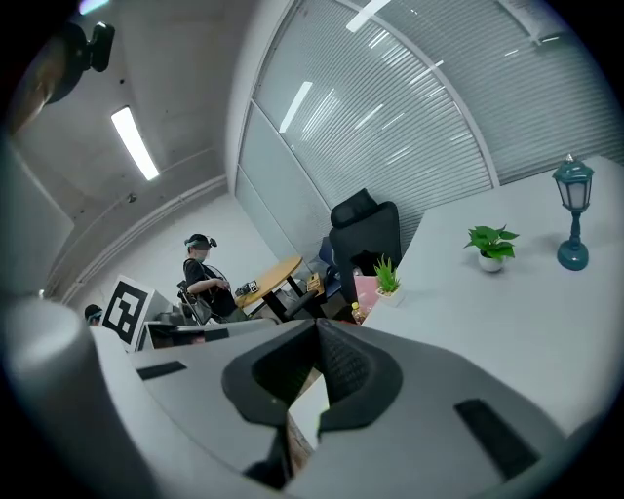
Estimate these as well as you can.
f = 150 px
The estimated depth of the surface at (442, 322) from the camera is 210 millimetres.
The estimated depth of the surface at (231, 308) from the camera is 1119 millimetres.
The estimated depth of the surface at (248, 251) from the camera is 2902 millimetres.
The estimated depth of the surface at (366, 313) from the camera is 628 millimetres.
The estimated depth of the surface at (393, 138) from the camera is 610 millimetres.
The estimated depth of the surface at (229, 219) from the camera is 2871 millimetres.
